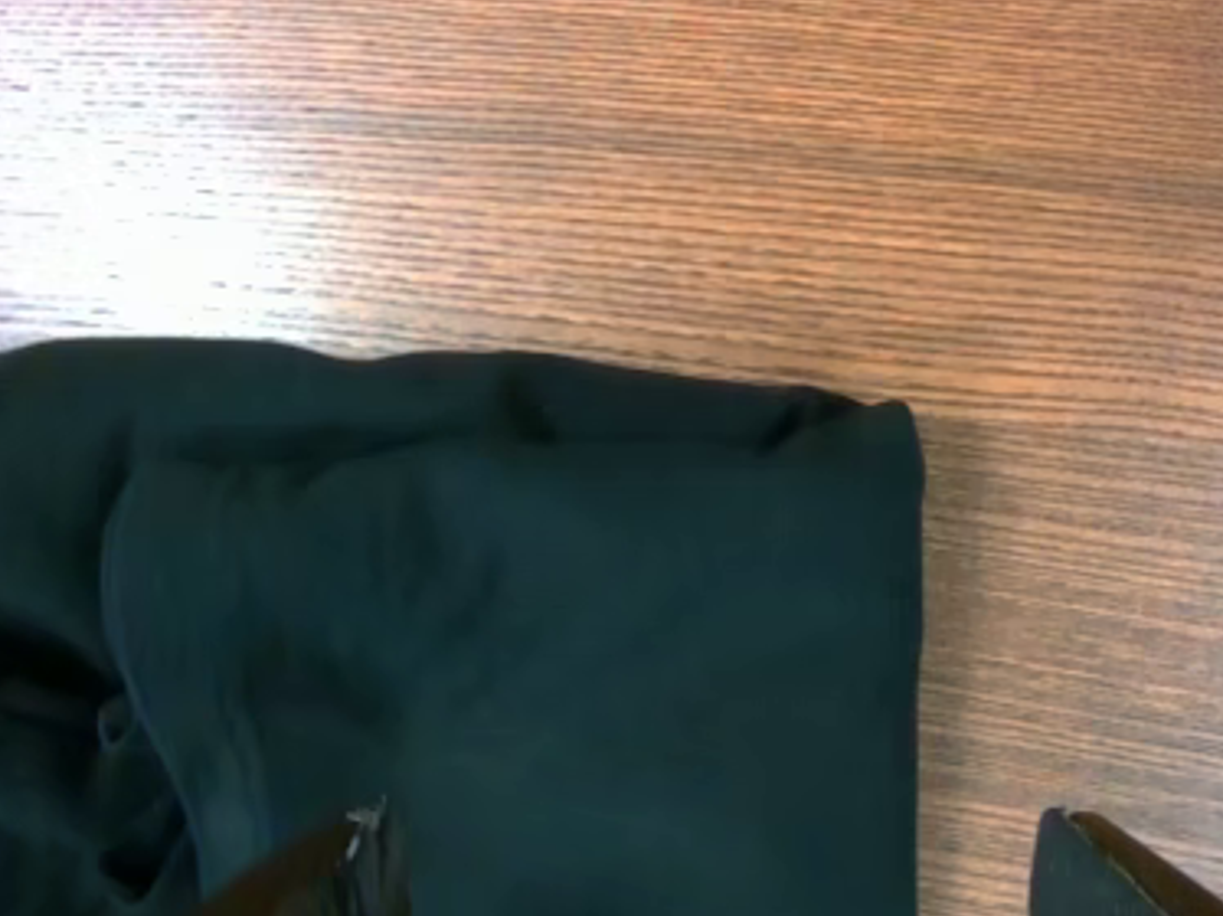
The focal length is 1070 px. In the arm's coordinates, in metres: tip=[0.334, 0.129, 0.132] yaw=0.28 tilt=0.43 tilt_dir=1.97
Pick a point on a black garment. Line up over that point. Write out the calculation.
Black garment: at (142, 597)
Where the gripper would land: (753, 637)
Gap right in the picture: about -0.127 m
Gap up in the picture: about 0.007 m
Picture right, in the arm's axes = (cos(yaw), sin(yaw)) = (cos(0.28), sin(0.28)) = (0.961, 0.276)
Picture up, in the arm's axes = (-sin(yaw), cos(yaw)) = (-0.276, 0.961)
Move = gap right * picture right + gap up * picture up = -0.127 * (0.961, 0.276) + 0.007 * (-0.276, 0.961) = (-0.124, -0.028) m
Goal = tip + move = (0.334, 0.129) + (-0.124, -0.028) = (0.210, 0.101) m
Length of the move = sqrt((-0.124)^2 + (-0.028)^2) = 0.127 m
Lined up before moving (within 0.02 m)? 0.127 >= 0.02, so no
